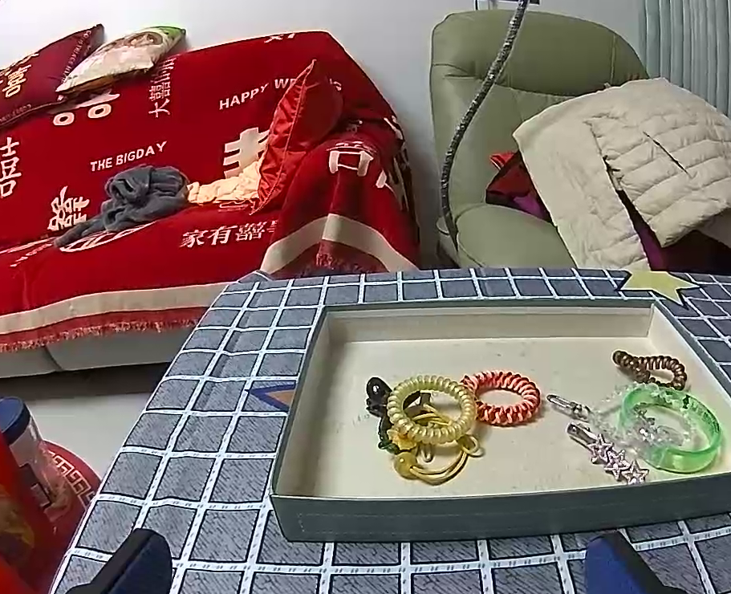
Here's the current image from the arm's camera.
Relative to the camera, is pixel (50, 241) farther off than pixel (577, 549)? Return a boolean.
True
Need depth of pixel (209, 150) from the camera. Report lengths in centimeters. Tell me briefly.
153.7cm from the camera.
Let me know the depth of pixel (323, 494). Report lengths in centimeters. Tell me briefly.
26.0cm, roughly.
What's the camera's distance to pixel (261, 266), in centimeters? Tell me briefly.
About 101.0cm from the camera.
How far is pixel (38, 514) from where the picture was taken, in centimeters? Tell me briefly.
Its depth is about 44.3cm.
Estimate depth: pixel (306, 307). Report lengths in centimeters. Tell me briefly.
That's 48.8cm.
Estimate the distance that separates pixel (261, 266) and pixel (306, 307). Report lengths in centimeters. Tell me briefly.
Roughly 54.9cm in a straight line.
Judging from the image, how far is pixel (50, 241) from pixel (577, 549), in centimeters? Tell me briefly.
My estimate is 162.6cm.
